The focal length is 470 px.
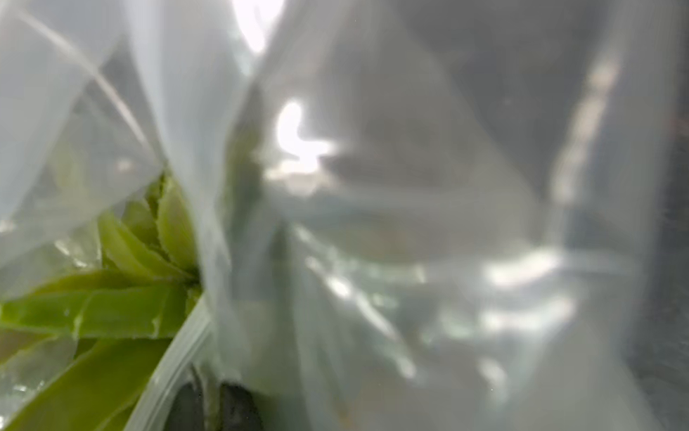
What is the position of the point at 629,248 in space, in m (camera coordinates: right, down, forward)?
(0.127, 0.011, 0.271)

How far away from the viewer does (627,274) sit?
0.27 meters

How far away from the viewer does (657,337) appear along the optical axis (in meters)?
0.27

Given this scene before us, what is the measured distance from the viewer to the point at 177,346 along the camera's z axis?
0.332 ft

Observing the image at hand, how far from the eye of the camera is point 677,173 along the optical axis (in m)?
0.27

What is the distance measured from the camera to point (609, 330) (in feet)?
0.88

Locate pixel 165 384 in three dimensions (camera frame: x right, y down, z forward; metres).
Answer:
(-0.037, 0.033, 0.097)

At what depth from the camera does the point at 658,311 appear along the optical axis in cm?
26.6

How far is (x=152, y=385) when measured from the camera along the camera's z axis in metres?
0.10

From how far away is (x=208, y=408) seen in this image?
8.9 cm

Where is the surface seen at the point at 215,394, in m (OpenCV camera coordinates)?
(-0.024, 0.031, 0.090)

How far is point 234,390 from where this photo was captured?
0.09 meters
